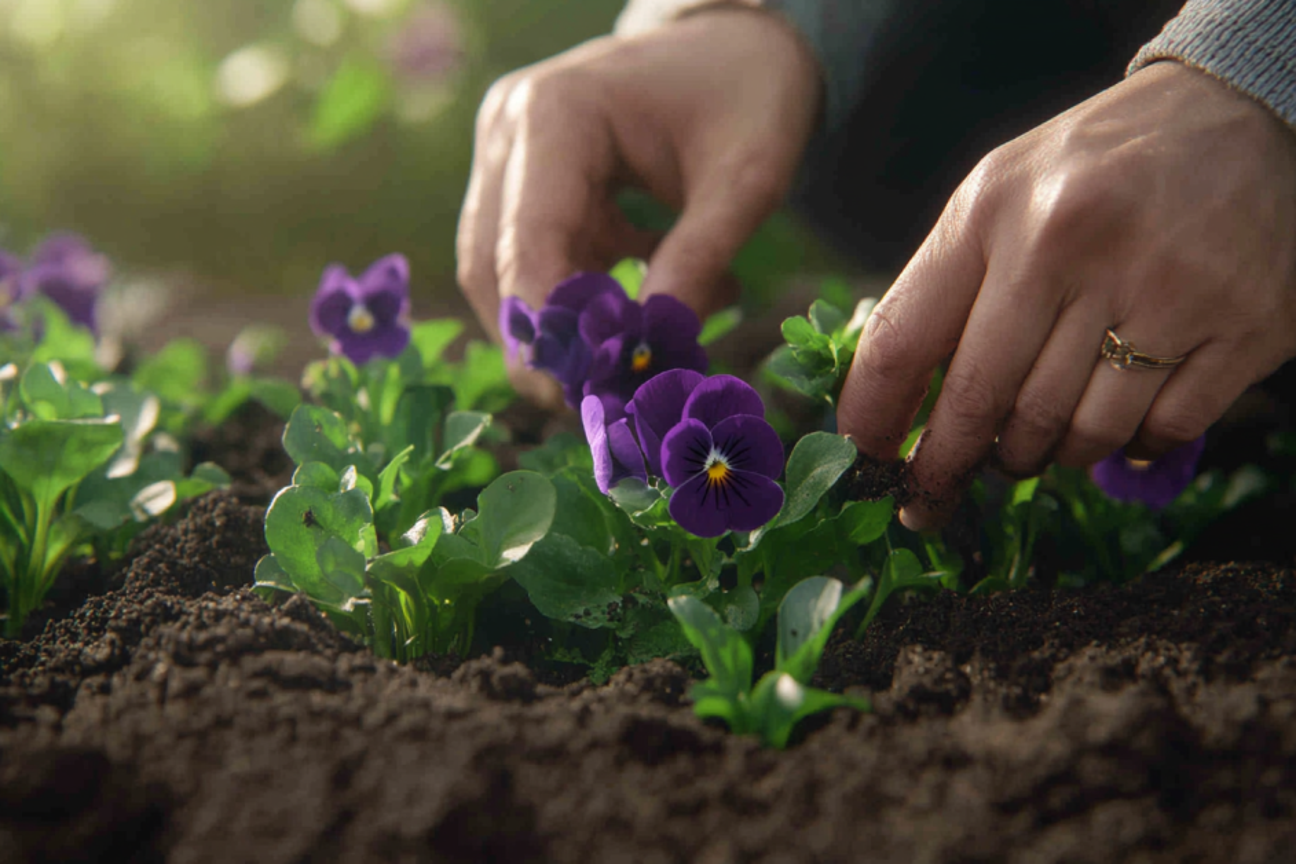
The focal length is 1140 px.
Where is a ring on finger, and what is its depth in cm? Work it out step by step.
Pixel: (1132, 355)
Endpoints: (1102, 347), (1176, 365)
Span in the image = √((1176 − 1102)² + (365 − 347)²) = 76 px
True span ≈ 1.9 cm
Distance = focal length × true span ÷ span in the image = 1140 × 1.9 ÷ 76 = 28.5 cm
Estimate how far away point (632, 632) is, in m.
0.29
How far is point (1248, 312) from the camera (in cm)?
27.8
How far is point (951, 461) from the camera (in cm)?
30.2
